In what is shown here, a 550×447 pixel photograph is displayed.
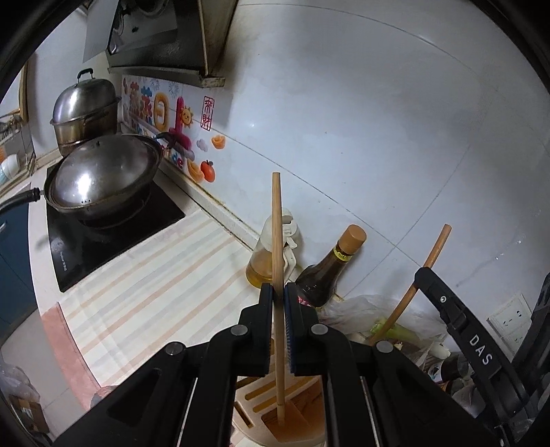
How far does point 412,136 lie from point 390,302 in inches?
11.82

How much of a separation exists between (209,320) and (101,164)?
42.9 cm

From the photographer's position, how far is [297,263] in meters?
0.47

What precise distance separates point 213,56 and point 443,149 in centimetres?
42.3

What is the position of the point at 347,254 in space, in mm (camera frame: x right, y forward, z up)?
(108, 308, -34)

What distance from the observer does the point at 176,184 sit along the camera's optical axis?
0.61m

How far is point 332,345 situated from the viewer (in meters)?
0.07

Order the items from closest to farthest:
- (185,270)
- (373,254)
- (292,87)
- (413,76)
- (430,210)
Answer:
(413,76)
(430,210)
(292,87)
(373,254)
(185,270)

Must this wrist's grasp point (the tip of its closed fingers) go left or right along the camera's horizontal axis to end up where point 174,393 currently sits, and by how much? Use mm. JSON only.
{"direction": "left", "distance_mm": 33}

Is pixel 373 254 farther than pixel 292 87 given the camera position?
Yes

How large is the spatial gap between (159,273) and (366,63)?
538mm

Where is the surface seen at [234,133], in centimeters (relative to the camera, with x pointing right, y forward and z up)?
(-8.7, 39.9, 20.4)

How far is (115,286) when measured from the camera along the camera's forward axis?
0.34m

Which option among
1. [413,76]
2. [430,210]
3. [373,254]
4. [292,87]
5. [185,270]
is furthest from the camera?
[185,270]

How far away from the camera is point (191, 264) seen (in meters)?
0.45

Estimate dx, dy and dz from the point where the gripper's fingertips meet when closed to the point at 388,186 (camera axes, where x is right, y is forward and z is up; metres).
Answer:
(0.165, 0.142, 0.102)

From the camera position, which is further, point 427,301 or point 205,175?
point 205,175

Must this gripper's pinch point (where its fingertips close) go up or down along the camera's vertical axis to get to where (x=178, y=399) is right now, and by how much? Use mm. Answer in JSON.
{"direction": "down", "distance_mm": 22}

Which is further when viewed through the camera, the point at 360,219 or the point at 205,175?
the point at 205,175

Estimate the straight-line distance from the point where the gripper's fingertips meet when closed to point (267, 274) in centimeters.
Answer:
29.2

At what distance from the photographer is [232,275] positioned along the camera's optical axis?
0.46 m

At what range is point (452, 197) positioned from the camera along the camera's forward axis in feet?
0.70

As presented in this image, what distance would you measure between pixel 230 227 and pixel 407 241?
1.354ft

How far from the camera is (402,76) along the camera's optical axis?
7.08 inches

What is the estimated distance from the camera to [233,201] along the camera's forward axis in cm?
50.4

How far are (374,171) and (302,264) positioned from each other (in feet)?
0.85

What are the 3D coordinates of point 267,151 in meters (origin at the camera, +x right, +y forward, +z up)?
(-0.016, 0.374, 0.150)
